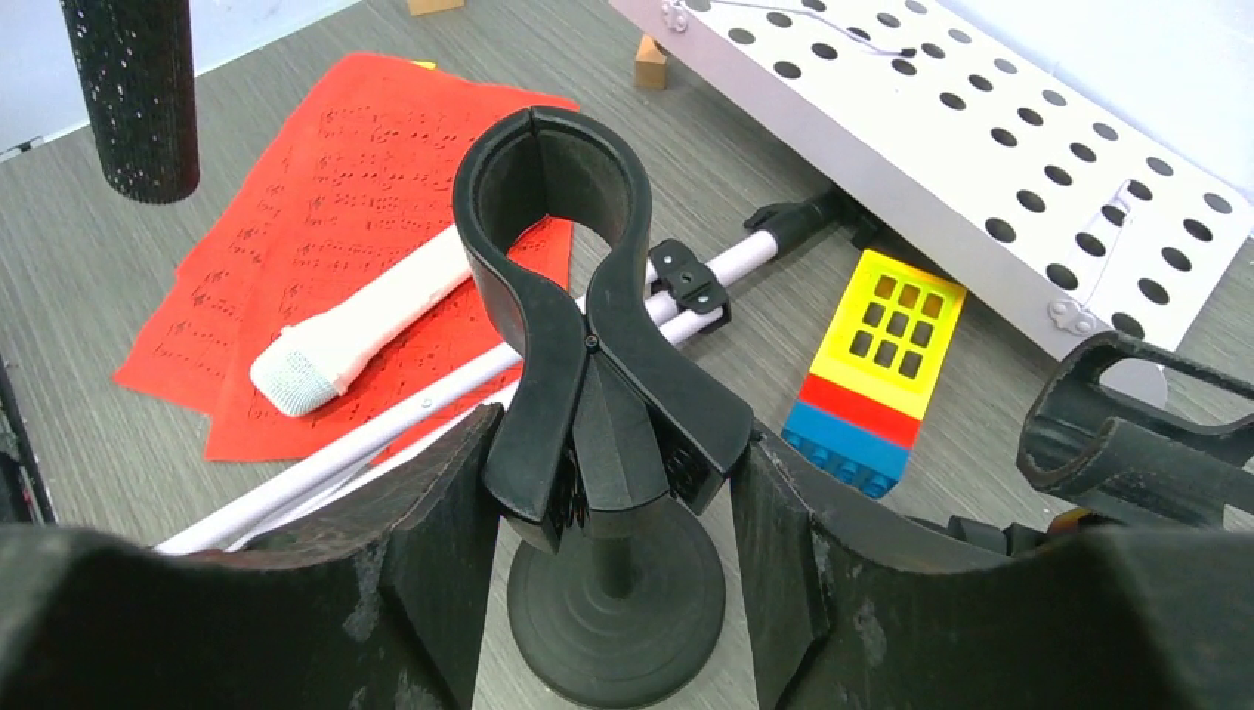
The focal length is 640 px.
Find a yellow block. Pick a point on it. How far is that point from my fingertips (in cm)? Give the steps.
Where the fingertips would meet: pixel (617, 429), depth ~ 14.9 cm
Yellow block: pixel (890, 332), depth ~ 36.3 cm
Ahead = object depth - fingertip depth = 36.3 - 14.9 = 21.4 cm
Right of the fingertips ~ 15.1 cm
Down from the fingertips ~ -3.1 cm
Distance = sqrt(ahead**2 + right**2 + down**2) = sqrt(21.4**2 + 15.1**2 + (-3.1)**2) = 26.4 cm
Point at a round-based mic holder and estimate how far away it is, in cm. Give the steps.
Pixel: (624, 428)
Edge pixels: (505, 416), (730, 392)
Size in the image = sqrt((730 - 505)**2 + (416 - 392)**2) = 226 px
Physical size ~ 4.4 cm
Distance from the camera = focal length * physical size / size in the image = 640 * 4.4 / 226 = 12.5 cm
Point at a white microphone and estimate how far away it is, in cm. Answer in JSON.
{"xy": [311, 363], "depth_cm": 35.5}
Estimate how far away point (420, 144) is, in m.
0.47
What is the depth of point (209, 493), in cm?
36.4
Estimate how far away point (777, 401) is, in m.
0.38
